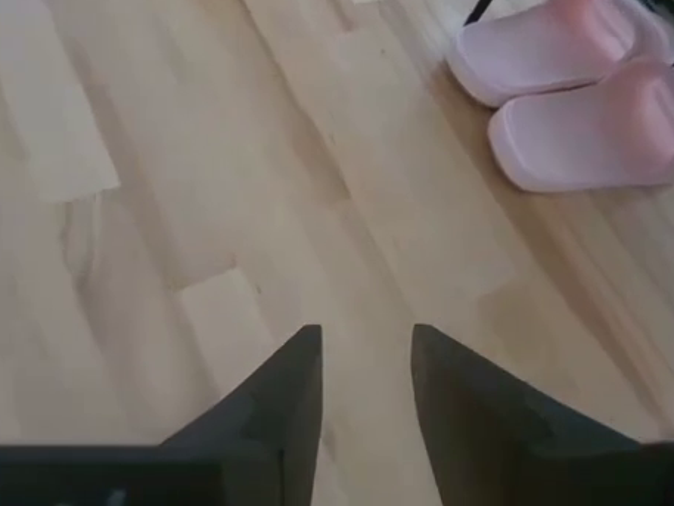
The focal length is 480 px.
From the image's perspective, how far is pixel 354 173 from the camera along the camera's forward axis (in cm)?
35.1

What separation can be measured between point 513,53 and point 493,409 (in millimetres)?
402

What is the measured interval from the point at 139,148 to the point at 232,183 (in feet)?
0.21

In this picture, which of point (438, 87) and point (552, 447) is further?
point (438, 87)

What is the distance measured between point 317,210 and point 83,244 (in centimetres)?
14.9

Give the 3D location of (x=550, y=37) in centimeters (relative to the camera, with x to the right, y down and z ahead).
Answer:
(18.8, -18.9, 42.1)

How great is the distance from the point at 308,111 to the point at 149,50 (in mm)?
123

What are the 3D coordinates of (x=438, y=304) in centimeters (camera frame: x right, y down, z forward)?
(7.0, 3.6, 33.0)

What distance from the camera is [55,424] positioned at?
0.25m

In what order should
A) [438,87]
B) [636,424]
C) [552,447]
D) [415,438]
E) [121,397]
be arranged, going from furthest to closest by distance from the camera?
[438,87], [636,424], [415,438], [121,397], [552,447]

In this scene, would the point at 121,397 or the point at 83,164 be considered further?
the point at 83,164

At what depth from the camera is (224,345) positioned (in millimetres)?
283

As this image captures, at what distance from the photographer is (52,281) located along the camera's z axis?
27.1cm

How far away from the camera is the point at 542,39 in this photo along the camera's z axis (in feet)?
1.37

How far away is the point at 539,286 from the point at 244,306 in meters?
0.22

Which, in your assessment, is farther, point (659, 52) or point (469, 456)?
point (659, 52)

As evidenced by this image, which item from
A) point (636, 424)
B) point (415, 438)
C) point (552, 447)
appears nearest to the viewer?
point (552, 447)

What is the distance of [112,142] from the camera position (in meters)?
0.31

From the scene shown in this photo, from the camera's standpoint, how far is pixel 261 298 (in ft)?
0.98

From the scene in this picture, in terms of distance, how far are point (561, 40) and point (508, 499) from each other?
45.7 cm

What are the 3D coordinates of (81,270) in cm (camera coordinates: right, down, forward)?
(-15.0, 1.0, 27.8)

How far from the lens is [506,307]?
34.3 cm

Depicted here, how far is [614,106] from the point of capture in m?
0.41
